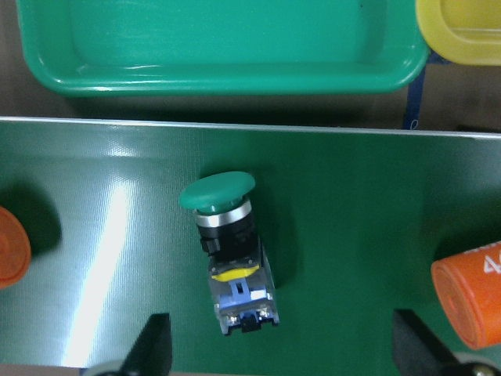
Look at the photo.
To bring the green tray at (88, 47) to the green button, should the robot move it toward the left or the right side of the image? right
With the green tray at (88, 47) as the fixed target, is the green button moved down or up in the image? up
